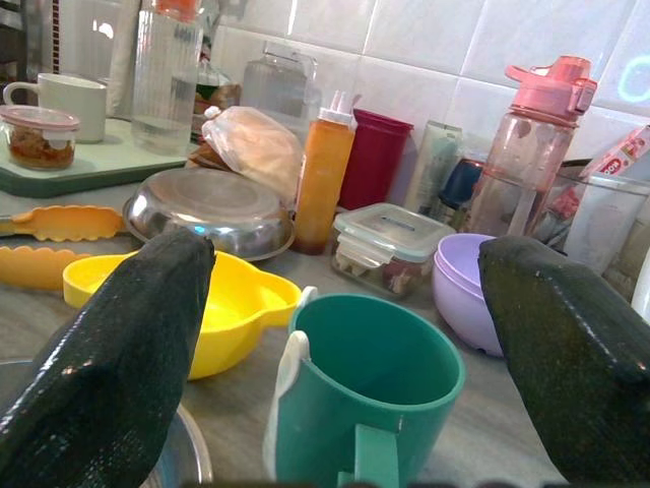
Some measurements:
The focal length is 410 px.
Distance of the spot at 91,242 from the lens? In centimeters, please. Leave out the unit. 39.1
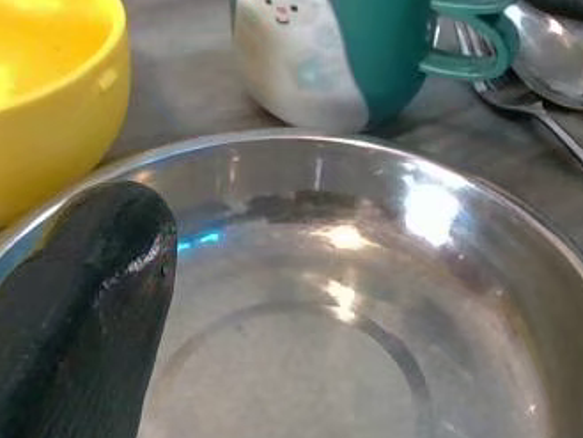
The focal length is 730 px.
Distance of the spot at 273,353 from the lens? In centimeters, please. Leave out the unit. 20.2
